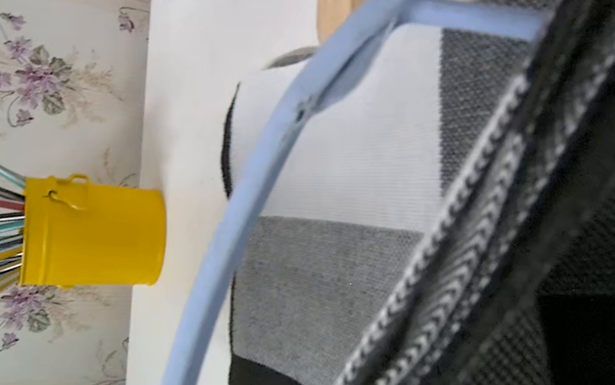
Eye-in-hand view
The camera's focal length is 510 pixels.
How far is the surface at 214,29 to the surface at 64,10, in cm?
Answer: The distance is about 29.1 cm.
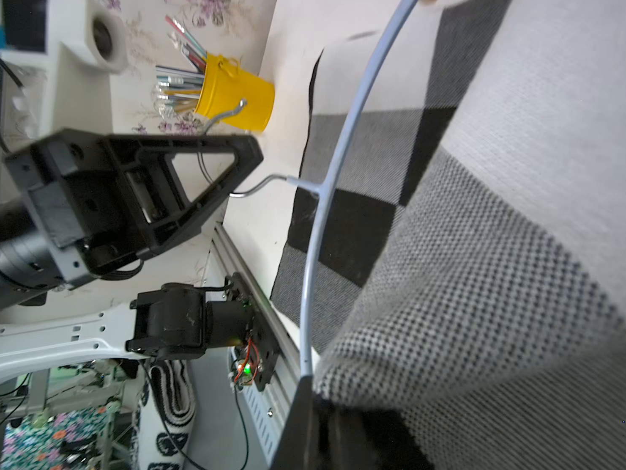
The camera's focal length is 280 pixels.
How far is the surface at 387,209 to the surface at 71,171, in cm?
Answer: The distance is about 20.3 cm.
